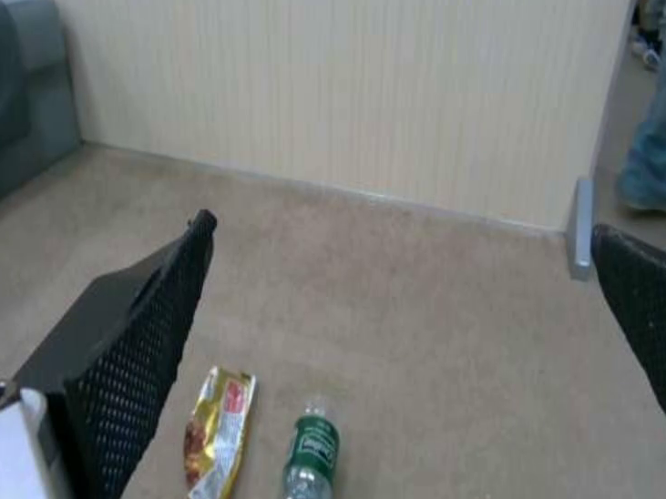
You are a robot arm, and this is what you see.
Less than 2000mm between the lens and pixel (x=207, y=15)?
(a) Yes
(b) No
(a)
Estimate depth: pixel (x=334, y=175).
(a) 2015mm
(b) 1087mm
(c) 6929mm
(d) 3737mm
(b)
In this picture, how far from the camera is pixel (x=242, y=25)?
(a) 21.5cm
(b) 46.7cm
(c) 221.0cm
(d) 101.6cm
(d)
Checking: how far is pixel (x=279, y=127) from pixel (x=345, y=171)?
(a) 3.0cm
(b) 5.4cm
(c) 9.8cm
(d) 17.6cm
(d)
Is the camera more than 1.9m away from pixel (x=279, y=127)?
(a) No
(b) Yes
(a)
